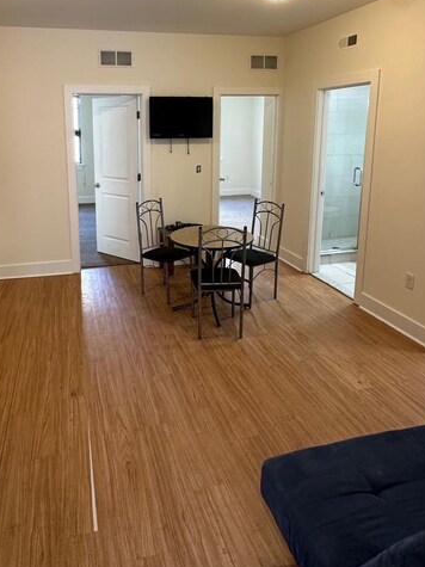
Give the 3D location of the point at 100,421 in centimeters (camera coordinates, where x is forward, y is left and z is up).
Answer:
(244, 67, -77)

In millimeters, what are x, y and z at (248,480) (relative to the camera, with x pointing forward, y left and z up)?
(2204, -144, -902)

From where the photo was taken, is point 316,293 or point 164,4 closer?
point 164,4

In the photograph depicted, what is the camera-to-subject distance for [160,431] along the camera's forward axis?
2.42m

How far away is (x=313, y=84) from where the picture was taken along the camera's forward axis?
3.96 m

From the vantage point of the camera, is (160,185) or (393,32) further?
(160,185)

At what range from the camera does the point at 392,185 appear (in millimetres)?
3405

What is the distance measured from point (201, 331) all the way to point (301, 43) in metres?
3.27

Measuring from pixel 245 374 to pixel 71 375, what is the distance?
1211 mm

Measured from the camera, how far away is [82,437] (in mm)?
2325

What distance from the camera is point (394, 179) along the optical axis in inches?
133

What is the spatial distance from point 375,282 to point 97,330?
2.48 meters

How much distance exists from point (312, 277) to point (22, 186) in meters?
3.40

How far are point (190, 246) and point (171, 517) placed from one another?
1.96 meters

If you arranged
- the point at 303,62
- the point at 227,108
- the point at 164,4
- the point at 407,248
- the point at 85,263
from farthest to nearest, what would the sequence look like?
the point at 227,108 → the point at 85,263 → the point at 303,62 → the point at 407,248 → the point at 164,4

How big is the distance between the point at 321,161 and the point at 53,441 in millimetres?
3555

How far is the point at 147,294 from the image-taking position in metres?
4.11

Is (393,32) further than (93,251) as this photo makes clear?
No

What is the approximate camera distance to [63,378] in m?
2.76

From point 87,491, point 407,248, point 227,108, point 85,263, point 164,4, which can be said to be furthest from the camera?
point 227,108

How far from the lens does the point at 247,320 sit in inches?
147

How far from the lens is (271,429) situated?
8.27ft

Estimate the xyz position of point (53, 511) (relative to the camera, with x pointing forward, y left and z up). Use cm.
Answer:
(192, 73, -98)
